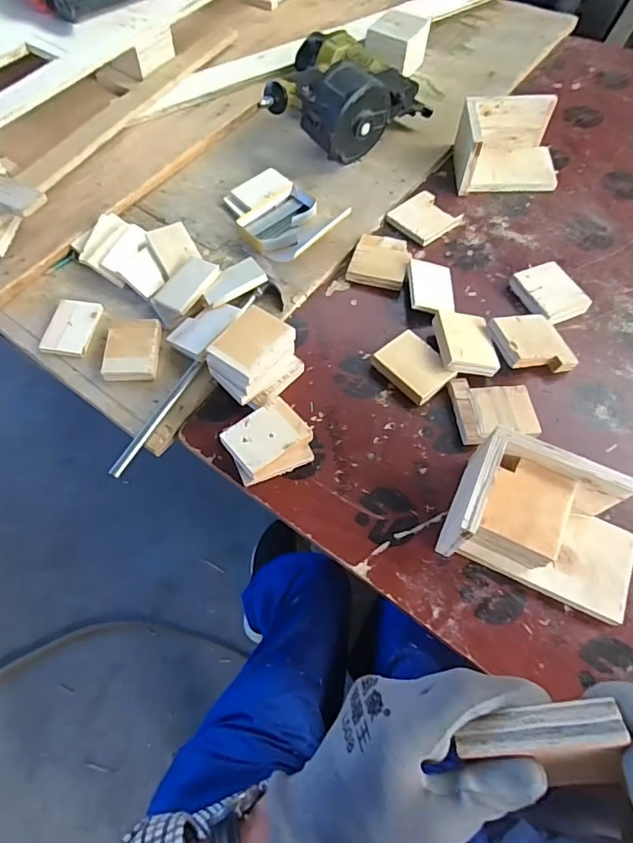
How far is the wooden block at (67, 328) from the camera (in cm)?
71.6
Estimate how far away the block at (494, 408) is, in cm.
62.1
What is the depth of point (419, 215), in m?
0.791
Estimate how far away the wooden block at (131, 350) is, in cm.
69.1
